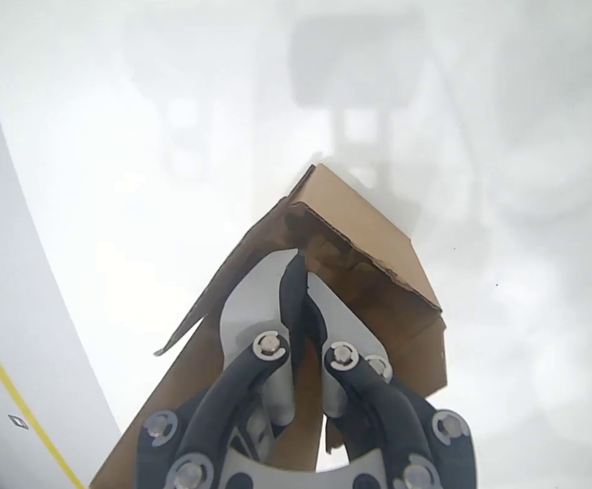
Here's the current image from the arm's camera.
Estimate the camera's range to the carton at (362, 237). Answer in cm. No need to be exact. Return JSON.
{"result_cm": 13}
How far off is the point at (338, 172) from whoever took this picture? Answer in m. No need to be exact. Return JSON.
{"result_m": 0.19}
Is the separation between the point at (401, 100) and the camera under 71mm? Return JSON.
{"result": false}
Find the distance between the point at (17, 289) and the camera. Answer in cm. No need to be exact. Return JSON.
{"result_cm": 121}
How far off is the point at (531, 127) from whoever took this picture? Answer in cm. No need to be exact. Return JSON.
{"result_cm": 17}
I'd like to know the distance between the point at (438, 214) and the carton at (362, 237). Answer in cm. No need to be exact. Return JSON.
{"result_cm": 9}
